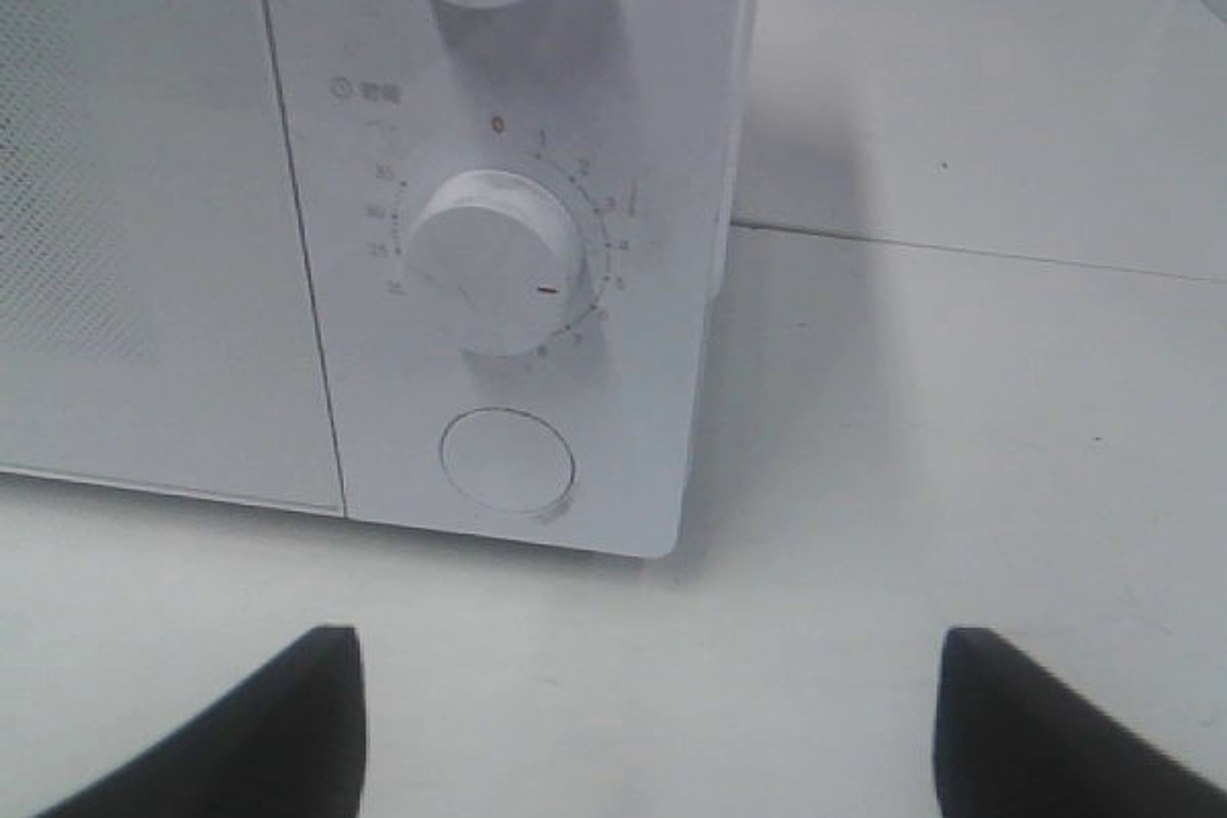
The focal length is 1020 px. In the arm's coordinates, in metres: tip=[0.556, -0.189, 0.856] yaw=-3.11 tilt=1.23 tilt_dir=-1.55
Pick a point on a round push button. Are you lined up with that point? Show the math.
Round push button: at (508, 463)
Spot straight below the gripper: below the picture
Gap right in the picture ≈ -0.033 m
Gap up in the picture ≈ 0.127 m
Picture right, in the arm's axes = (cos(yaw), sin(yaw)) = (cos(-3.11), sin(-3.11)) = (-1.000, -0.032)
Picture up, in the arm's axes = (-sin(yaw), cos(yaw)) = (0.032, -1.000)
Move = gap right × picture right + gap up × picture up = -0.033 × (-1.000, -0.032) + 0.127 × (0.032, -1.000) = (0.037, -0.126) m
Goal = tip + move = (0.556, -0.189) + (0.037, -0.126) = (0.593, -0.315) m
Length of the move = √(0.037² + (-0.126)²) = 0.131 m
Lined up (within 0.02 m)? 0.131 ≥ 0.02, so no
